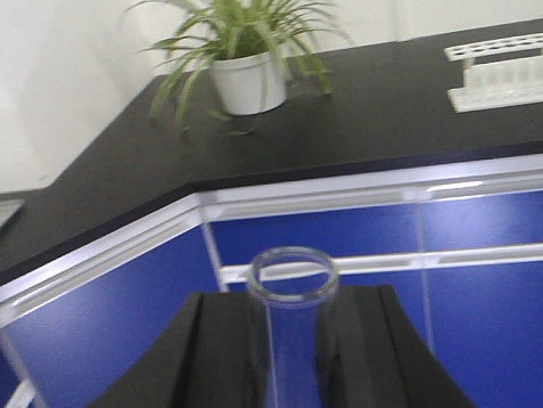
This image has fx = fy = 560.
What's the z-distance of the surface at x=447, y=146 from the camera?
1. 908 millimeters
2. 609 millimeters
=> 1.
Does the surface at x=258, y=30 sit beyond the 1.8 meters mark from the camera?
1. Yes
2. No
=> 2.
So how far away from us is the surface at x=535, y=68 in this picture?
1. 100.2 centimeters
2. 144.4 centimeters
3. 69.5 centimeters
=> 1.
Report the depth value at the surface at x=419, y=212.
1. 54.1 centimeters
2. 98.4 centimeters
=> 2.
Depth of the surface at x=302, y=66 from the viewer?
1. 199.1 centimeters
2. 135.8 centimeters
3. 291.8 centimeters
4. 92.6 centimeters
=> 2.
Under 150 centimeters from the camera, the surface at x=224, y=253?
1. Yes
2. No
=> 1.
